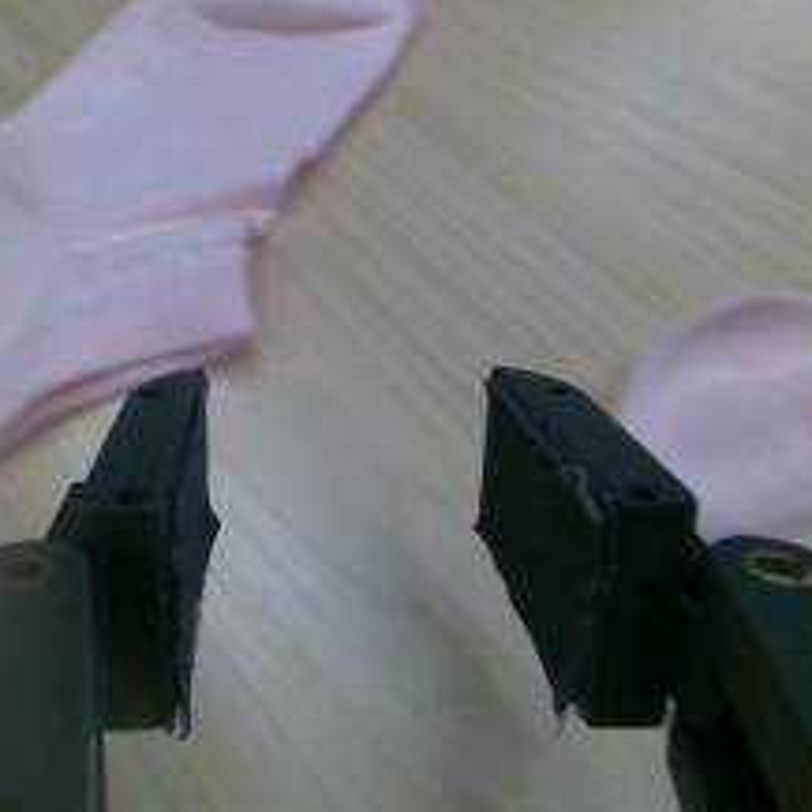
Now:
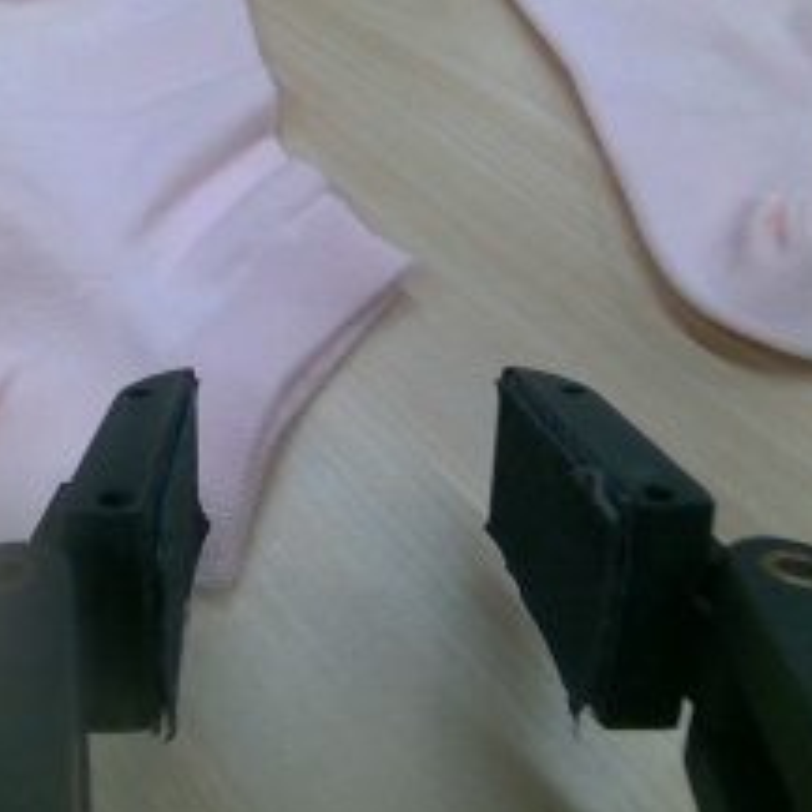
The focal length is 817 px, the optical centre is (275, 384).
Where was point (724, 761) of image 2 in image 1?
on the gripper
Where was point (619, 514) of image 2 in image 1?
on the gripper
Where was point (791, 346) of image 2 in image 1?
out of view
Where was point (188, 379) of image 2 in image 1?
on the gripper
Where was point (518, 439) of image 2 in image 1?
on the gripper
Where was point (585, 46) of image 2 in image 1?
out of view
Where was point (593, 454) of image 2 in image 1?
on the gripper
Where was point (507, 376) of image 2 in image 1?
on the gripper
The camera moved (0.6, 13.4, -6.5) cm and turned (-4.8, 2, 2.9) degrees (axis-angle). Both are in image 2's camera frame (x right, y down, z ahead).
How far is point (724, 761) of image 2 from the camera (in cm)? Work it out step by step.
Match in image 1: it moves with the camera, so can't triangulate
Estimated depth ≈ 6.6 cm
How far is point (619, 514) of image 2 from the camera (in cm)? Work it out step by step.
Match in image 1: it moves with the camera, so can't triangulate
Estimated depth ≈ 7.0 cm
